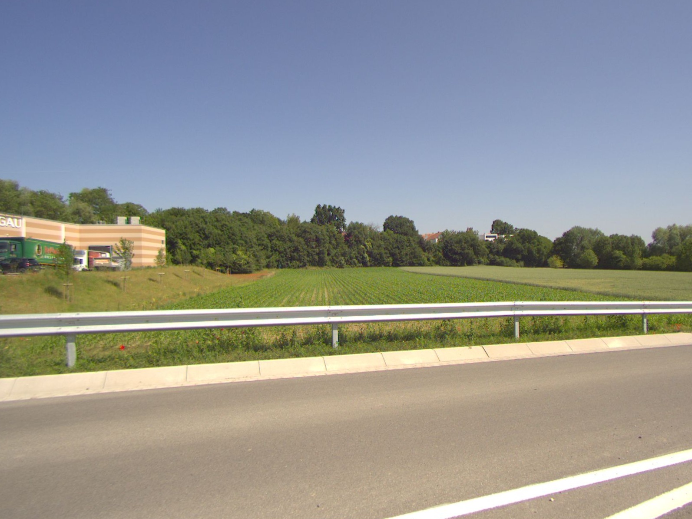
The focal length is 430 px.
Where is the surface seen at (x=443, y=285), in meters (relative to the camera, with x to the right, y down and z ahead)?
(13.17, 3.41, 57.36)

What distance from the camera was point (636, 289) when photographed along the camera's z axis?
1843 inches

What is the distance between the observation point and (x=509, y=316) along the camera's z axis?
350 inches

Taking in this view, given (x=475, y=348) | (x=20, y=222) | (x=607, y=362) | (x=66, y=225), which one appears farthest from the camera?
(x=66, y=225)

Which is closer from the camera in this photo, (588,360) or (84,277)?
(588,360)

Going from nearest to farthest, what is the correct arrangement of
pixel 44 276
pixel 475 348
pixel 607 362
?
pixel 607 362 < pixel 475 348 < pixel 44 276

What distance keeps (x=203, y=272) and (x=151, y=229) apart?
10703 mm

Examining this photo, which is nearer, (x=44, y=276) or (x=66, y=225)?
(x=44, y=276)

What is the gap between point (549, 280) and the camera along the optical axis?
6497 cm

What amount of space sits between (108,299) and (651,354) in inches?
1588

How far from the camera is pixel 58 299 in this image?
32.9 m

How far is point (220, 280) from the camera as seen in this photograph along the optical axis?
248ft

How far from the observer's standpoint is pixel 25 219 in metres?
55.1

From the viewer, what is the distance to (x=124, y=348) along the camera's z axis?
21411 mm

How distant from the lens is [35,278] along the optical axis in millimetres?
34909

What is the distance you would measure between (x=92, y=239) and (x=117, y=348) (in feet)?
175

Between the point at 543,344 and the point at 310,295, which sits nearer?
the point at 543,344

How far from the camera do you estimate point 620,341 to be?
8.88m

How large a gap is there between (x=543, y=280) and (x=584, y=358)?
65046 mm

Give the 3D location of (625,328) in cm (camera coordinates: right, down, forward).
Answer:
(661, 156, 992)

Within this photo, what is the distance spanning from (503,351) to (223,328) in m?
5.04

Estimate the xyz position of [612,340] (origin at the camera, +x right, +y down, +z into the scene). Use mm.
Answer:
(5560, 1624, 8765)

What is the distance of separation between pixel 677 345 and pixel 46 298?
37.7 meters
